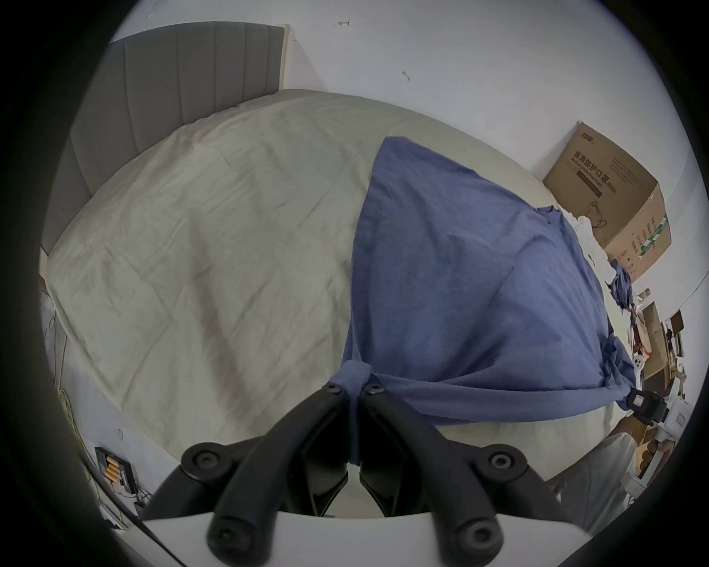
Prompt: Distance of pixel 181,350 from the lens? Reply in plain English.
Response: About 108 millimeters from the camera.

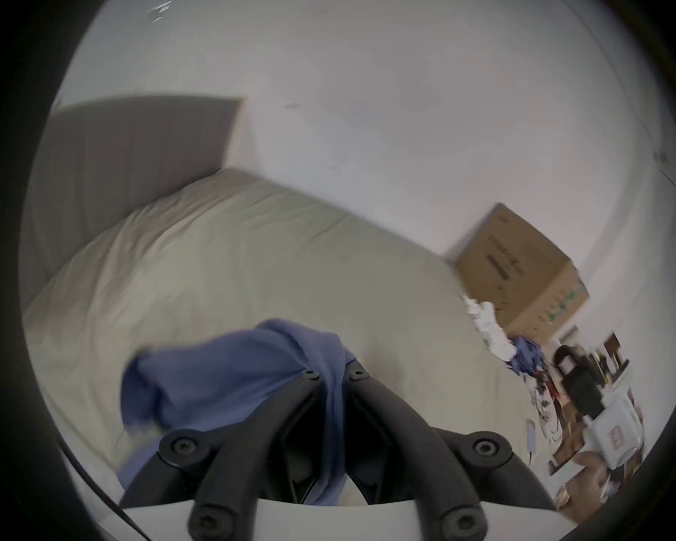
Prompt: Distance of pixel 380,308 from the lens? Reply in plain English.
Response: About 600 millimeters from the camera.

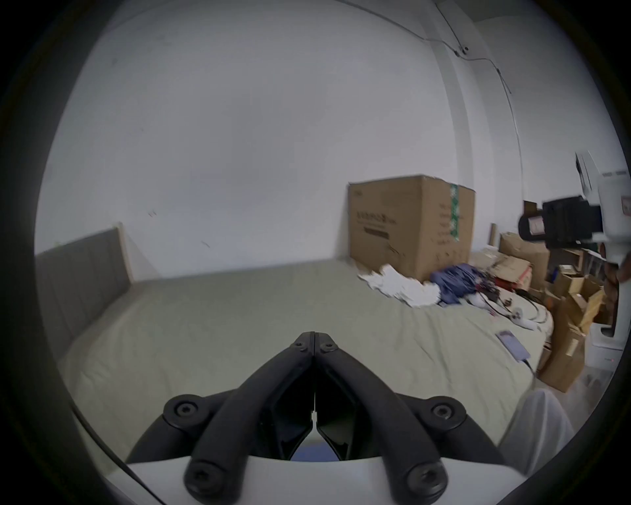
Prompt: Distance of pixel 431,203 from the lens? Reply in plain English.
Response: About 661 millimeters from the camera.

